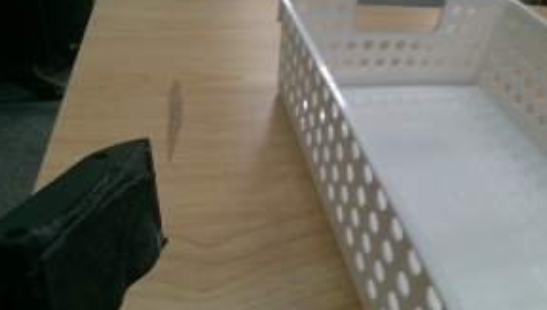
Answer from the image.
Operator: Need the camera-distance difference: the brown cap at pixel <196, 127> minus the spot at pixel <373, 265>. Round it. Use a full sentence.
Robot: I can't spot any brown cap.
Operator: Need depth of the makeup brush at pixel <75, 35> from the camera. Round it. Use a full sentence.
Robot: The camera can't see the makeup brush from here.
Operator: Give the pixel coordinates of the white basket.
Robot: <409, 118>
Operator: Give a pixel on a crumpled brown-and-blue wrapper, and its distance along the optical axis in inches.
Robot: This image doesn't seem to have a crumpled brown-and-blue wrapper in it.
